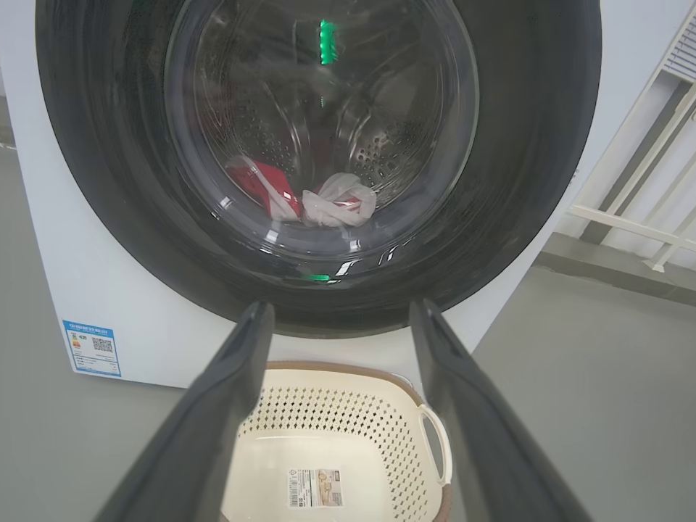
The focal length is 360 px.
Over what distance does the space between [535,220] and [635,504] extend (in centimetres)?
62.0

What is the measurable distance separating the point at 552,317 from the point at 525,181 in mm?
835

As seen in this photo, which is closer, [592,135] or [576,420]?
[592,135]

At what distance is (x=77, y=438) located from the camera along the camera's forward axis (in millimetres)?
488

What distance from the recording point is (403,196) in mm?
435

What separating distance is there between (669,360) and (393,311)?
3.420 ft

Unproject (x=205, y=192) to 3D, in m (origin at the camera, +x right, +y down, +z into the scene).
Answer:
(-0.162, -0.078, 0.399)

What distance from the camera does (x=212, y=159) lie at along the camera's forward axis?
1.380ft

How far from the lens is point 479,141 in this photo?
1.119ft

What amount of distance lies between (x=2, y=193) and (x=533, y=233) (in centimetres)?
118.8

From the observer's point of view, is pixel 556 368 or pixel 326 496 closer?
pixel 326 496

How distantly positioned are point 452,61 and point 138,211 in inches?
13.54

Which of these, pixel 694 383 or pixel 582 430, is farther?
pixel 694 383

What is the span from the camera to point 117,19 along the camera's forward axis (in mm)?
274

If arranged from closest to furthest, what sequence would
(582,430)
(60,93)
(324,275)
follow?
1. (60,93)
2. (324,275)
3. (582,430)

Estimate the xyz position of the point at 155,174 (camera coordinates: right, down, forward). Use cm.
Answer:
(-19.5, -8.8, 35.3)

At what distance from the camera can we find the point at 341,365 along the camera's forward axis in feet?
1.767

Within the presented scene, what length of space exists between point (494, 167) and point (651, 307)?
4.189 feet

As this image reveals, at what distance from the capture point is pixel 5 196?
0.847 m

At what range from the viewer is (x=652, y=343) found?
3.426 feet

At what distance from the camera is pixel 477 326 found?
1.652 feet

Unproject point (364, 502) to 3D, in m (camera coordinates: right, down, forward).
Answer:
(0.023, 0.344, 0.508)

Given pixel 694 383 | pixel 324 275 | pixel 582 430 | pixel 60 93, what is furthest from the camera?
pixel 694 383
